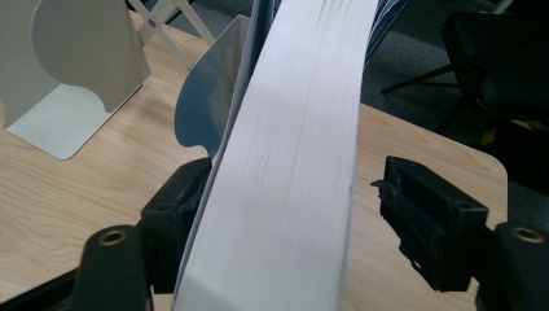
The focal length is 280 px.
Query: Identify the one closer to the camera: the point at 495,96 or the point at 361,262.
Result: the point at 361,262
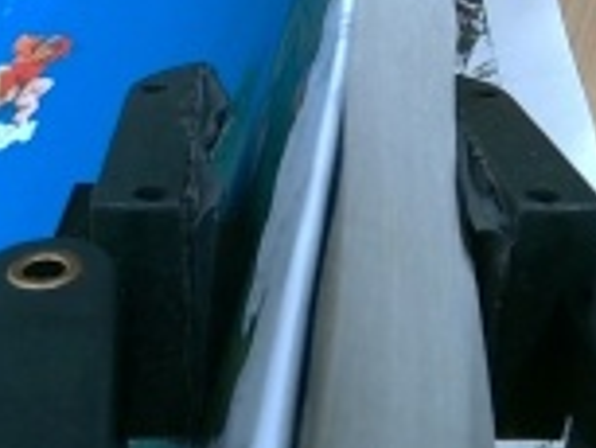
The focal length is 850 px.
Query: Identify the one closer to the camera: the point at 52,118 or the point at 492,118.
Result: the point at 492,118
